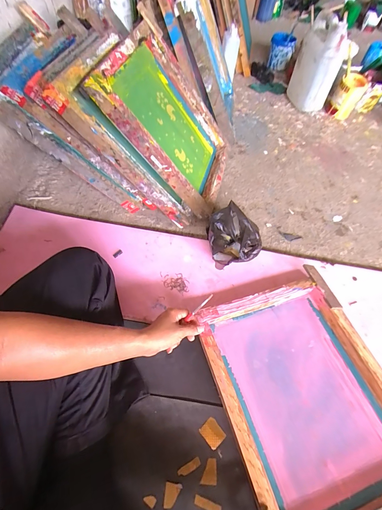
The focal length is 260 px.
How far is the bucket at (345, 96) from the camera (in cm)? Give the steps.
Endpoints: (360, 74), (333, 116)
True size ≈ 21.1 cm
Size in the image = √((360 − 333)² + (116 − 74)²) = 50 px
Distance = focal length × true size / size in the image = 260 × 21.1 / 50 = 109.7 cm
